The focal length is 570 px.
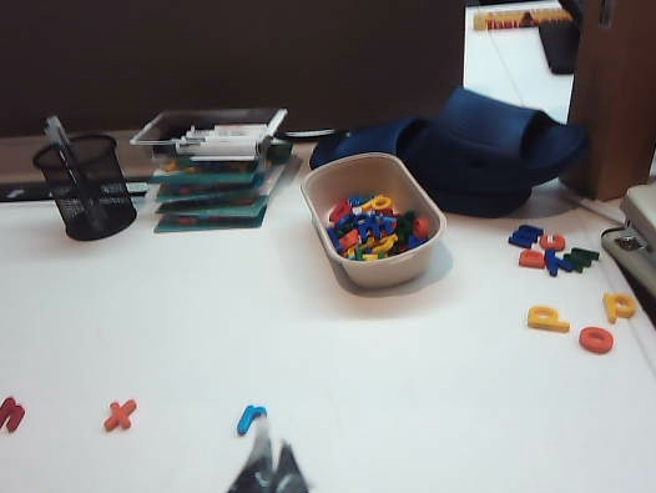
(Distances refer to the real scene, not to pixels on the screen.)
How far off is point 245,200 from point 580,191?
0.379 m

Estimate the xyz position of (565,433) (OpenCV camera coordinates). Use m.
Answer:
(0.161, 0.126, 0.388)

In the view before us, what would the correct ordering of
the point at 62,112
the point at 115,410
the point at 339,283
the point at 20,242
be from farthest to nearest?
the point at 62,112 > the point at 20,242 > the point at 339,283 > the point at 115,410

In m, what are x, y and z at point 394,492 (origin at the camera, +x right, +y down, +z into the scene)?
(0.043, 0.157, 0.366)

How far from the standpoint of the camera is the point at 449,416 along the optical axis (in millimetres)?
409

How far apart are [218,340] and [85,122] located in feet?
1.639

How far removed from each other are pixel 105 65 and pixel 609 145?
64.2 cm

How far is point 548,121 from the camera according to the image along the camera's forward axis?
61.2 cm

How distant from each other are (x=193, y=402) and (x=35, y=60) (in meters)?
0.590

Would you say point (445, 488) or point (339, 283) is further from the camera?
point (339, 283)

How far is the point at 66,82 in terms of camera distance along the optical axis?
2.627 feet

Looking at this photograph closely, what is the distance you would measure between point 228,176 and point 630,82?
43.4 cm

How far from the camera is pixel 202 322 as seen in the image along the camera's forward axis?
525mm

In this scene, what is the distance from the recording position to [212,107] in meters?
0.803

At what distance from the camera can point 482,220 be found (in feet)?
2.011

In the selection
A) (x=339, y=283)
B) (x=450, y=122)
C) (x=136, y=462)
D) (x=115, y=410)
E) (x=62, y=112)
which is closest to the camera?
(x=136, y=462)

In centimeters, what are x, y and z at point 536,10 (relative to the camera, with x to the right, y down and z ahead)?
(44.8, -50.6, 121.5)

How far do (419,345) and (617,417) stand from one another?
149 mm

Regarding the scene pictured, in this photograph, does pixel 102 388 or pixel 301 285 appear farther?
pixel 301 285

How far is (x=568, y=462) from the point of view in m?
0.370

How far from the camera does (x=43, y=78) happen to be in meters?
0.799

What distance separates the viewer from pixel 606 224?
583 mm
